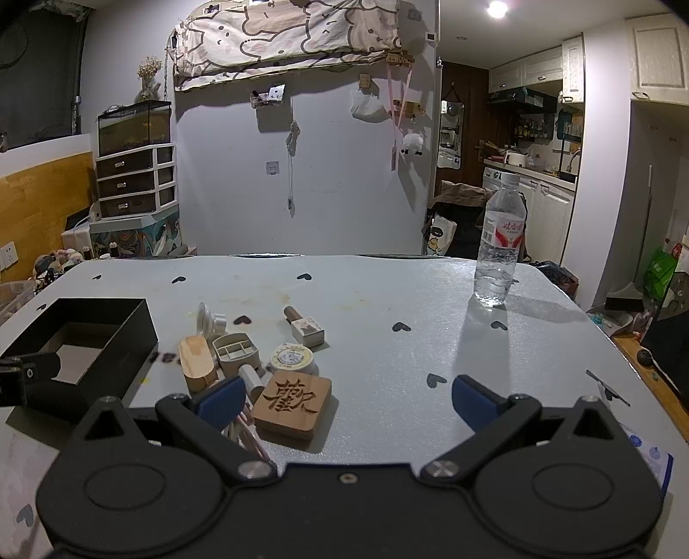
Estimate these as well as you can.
As for the carved wooden block seen at column 293, row 398 and the small compartment tray seen at column 237, row 351, the farther away is the small compartment tray.
Given the spot at pixel column 266, row 79 and the black open box seen at column 107, row 318, the farther one from the lens is the spot at pixel column 266, row 79.
The distance from the camera to the oval wooden-lidded case seen at column 197, row 357 comes out to 0.343 metres.
Of the stamp seen at column 303, row 327 and the spot at pixel column 349, row 195, the one in front from the camera's view is the stamp seen at column 303, row 327.
Straight-line distance, the spot at pixel column 358, row 287 to the stamp seen at column 303, row 327: 0.180 metres.
From where the picture was taken, the round tin seen at column 291, row 358 is about 0.363 metres away.
With the spot at pixel column 84, row 250 set to zero depth, the spot at pixel column 550, row 134 sits at 1.268 metres.
